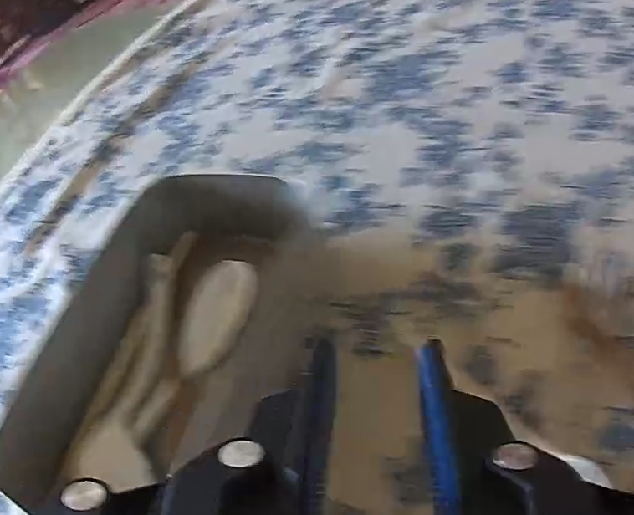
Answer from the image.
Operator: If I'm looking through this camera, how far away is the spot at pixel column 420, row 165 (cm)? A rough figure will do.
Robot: about 33 centimetres
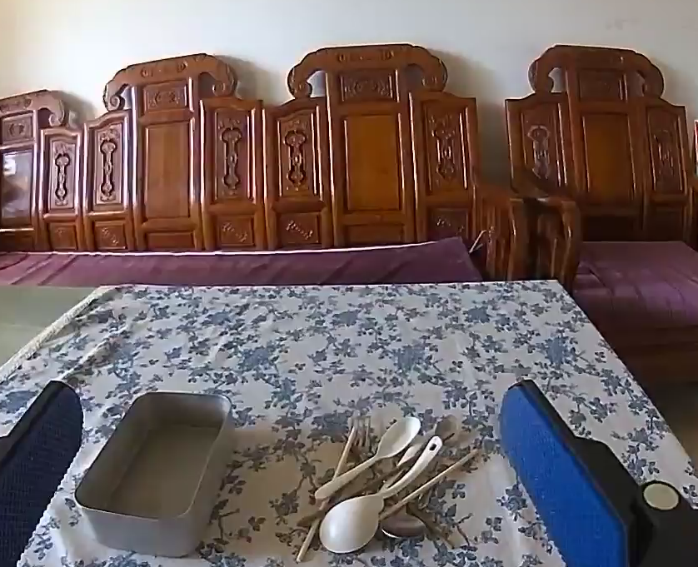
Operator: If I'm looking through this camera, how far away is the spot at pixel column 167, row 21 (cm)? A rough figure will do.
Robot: about 159 centimetres
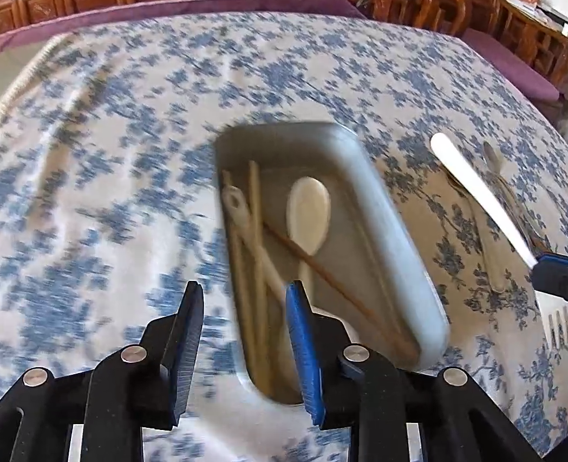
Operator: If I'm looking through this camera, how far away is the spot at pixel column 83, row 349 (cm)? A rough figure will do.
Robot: about 19 centimetres
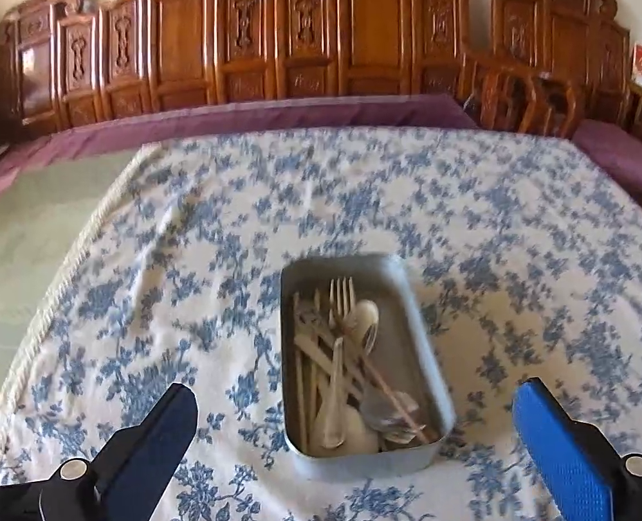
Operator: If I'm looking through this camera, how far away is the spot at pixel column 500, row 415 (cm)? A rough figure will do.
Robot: about 31 centimetres
